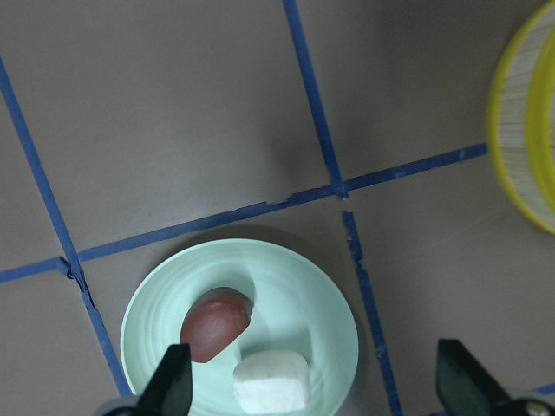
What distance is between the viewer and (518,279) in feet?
1.030

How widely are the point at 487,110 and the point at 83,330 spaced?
35.7 centimetres

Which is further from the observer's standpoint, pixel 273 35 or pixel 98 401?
pixel 98 401

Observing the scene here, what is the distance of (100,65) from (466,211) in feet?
0.948

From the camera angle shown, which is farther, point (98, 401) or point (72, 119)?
point (98, 401)

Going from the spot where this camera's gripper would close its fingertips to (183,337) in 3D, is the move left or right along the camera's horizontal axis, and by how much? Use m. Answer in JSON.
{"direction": "left", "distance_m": 0.084}

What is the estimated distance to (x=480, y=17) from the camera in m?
0.273

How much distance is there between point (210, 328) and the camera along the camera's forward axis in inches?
11.28

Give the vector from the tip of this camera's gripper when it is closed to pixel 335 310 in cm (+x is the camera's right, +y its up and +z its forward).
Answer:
(3.0, -2.2, 15.3)

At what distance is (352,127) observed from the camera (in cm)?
29.1

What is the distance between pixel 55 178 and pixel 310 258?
203 millimetres

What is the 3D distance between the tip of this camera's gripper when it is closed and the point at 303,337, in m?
0.170

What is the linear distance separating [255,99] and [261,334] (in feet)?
0.603

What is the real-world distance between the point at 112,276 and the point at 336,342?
0.187 m

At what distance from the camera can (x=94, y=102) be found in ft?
0.955

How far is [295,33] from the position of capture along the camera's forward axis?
278 millimetres

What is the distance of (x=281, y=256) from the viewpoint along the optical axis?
12.01 inches

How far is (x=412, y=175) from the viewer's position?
0.977ft

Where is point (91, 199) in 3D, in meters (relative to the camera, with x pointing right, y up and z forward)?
(-0.145, 0.006, 0.306)

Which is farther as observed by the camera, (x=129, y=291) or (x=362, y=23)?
(x=129, y=291)

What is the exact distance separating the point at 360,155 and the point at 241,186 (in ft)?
0.299

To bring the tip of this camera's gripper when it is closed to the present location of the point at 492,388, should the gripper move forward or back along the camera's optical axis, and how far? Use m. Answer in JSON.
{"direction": "back", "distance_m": 0.047}

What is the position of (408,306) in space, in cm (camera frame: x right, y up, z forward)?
(10.1, -7.9, 32.0)

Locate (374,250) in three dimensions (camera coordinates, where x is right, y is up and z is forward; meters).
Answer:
(0.072, -0.033, 0.310)

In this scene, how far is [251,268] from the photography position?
0.311 m
